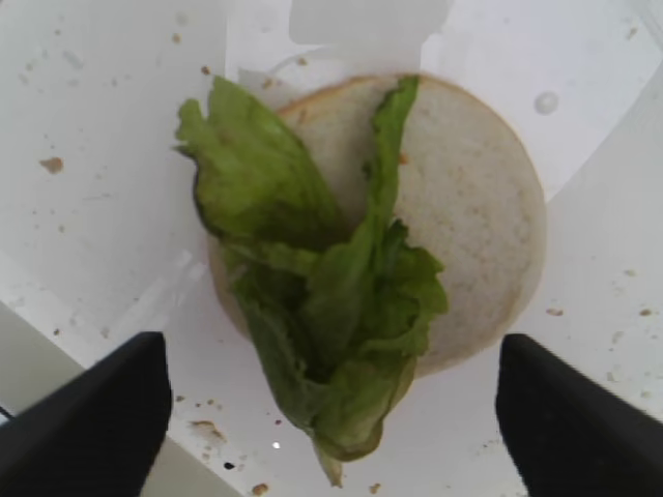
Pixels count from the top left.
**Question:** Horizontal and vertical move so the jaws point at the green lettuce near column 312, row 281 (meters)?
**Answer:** 0.005 meters to the left, then 0.020 meters up

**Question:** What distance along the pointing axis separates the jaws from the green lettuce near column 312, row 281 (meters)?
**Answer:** around 0.007 meters

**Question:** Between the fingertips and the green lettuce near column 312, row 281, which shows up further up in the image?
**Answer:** the green lettuce near column 312, row 281

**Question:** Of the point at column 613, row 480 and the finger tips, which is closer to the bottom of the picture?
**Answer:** the point at column 613, row 480

